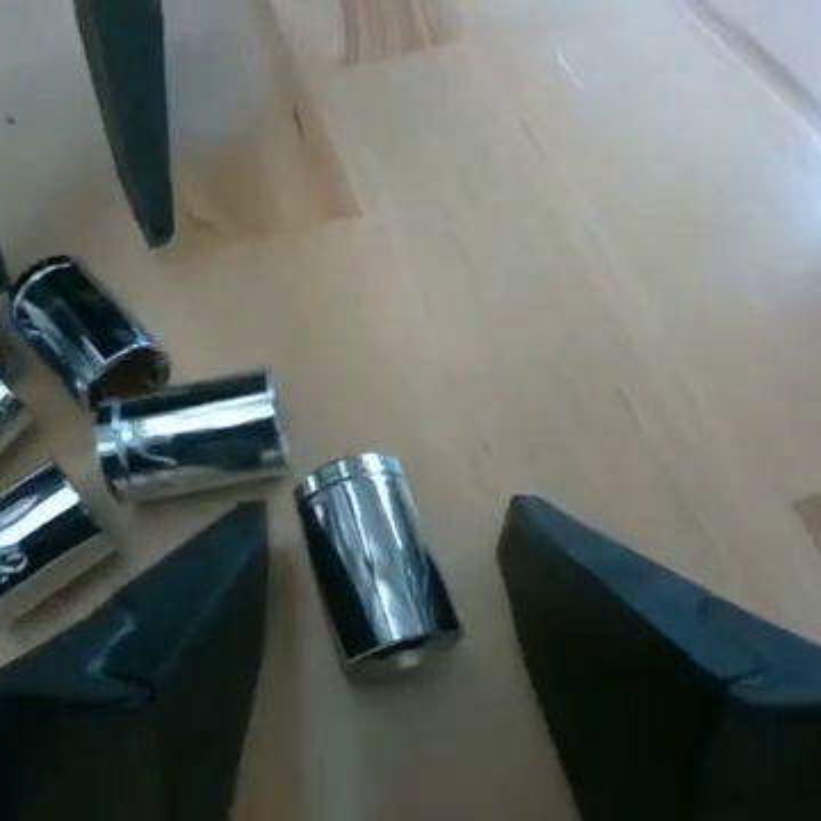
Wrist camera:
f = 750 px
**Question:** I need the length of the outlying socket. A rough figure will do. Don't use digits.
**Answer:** Three centimetres

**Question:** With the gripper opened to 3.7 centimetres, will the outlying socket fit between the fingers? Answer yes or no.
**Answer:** Yes

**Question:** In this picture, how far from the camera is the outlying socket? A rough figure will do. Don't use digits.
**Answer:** Ten centimetres

